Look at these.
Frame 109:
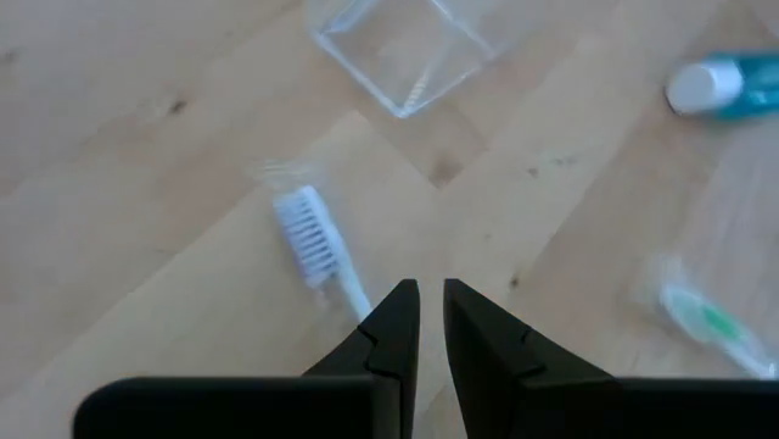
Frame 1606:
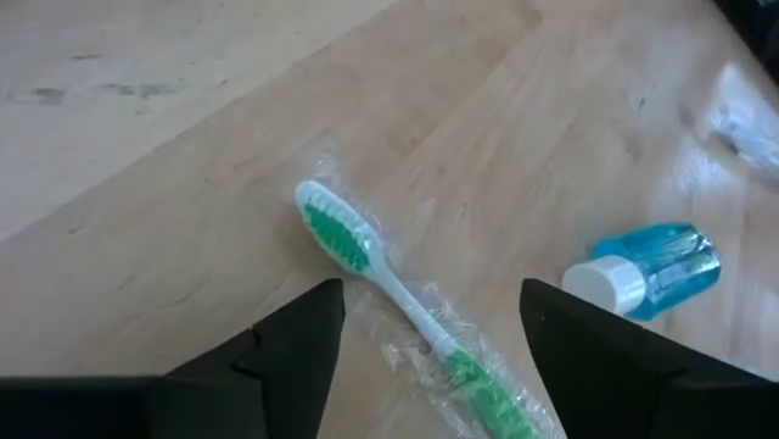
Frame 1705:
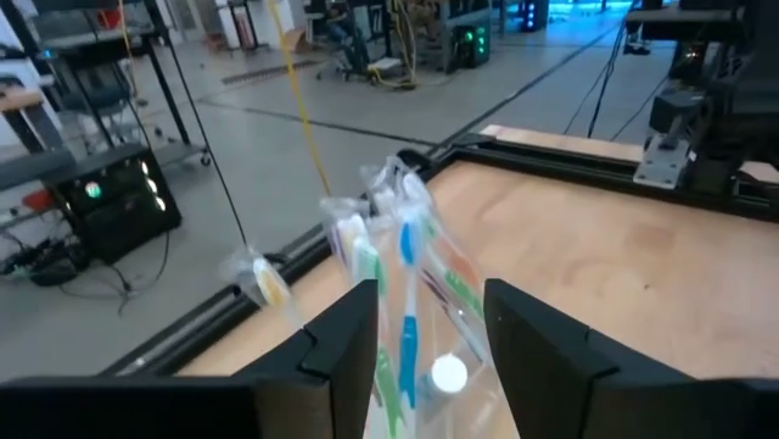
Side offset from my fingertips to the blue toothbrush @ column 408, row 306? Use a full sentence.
For the fingers to line up with the blue toothbrush @ column 408, row 306, the hand should shift 0.1 centimeters to the left.

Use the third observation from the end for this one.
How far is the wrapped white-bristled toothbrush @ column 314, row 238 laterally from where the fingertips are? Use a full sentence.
I need to move sideways to line up with the wrapped white-bristled toothbrush @ column 314, row 238, and the move is 3.7 centimeters to the left.

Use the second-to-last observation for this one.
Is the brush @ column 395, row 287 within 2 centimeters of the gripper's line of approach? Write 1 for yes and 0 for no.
1

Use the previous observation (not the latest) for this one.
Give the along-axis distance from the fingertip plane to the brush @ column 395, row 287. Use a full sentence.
Ignoring sideways offset, the brush @ column 395, row 287 is ahead of the fingertips along the approach axis by 0.8 centimeters.

